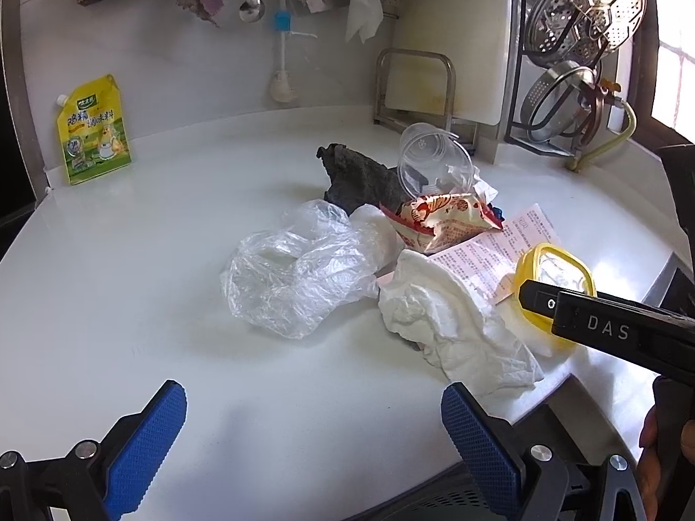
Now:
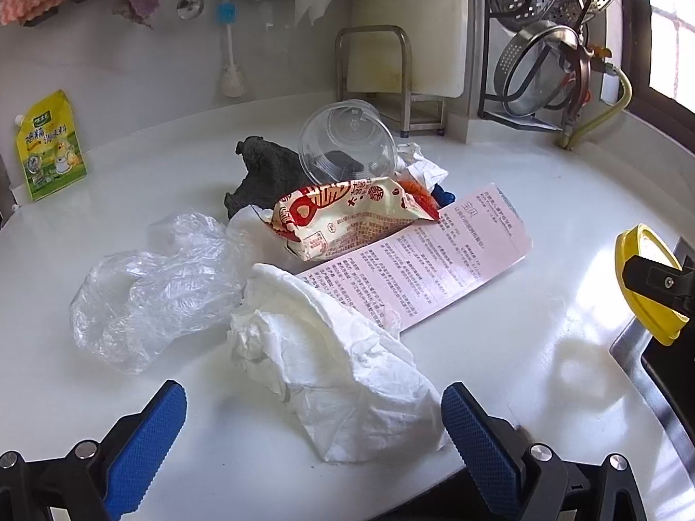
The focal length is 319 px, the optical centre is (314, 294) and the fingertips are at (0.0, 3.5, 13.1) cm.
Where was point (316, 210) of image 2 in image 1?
[428, 214]
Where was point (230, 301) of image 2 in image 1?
[373, 278]
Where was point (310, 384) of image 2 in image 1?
[454, 337]
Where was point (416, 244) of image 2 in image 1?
[489, 246]
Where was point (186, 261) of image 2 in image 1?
[339, 243]
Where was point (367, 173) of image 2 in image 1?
[434, 187]
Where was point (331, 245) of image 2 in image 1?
[432, 243]
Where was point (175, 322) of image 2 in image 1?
[338, 292]
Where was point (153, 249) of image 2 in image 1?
[295, 231]
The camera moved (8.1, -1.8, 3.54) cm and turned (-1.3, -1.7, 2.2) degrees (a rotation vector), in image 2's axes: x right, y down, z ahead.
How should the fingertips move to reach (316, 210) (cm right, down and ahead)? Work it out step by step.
Same point in image 1: (428, 214)
Lens distortion: too large to triangulate
Depth by eye: about 16.6 cm
Right of the camera = (x - centre x) * depth / focal length = (316 - 314) * 16.6 / 319 = 0.1 cm
Down from the camera = (y - centre y) * depth / focal length = (210 - 294) * 16.6 / 319 = -4.4 cm
From the fingertips = (right, down, depth) - fingertips = (0.1, -4.4, 16.6) - (0.0, 3.5, 13.1) = (0.1, -7.9, 3.5) cm
Between the fingers? no
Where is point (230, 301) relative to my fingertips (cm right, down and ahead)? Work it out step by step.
Same point in image 1: (373, 278)
Lens distortion: small
With the camera's turn undone = (373, 278) rotated by (1.3, 1.7, -2.2) degrees = (382, 268)
Disparity in x = 382 - 230 = 152 px
Pixels from centre = 382 - 314 = 68 px
Depth = (focal length * move right - pixels from centre * move ahead) / disparity = (319 * 8.1 - 68 * 3.54) / 152 = (2583.9 - 240.72) / 152 = 2343.18 / 152 = 15.4 cm
Right of the camera = (x - centre x) * depth / focal length = (230 - 314) * 15.4 / 319 = -4.1 cm
Down from the camera = (y - centre y) * depth / focal length = (301 - 294) * 15.4 / 319 = 0.3 cm
From the fingertips = (right, down, depth) - fingertips = (-4.1, 0.3, 15.4) - (0.0, 3.5, 13.1) = (-4.1, -3.2, 2.3) cm
Between the fingers? no
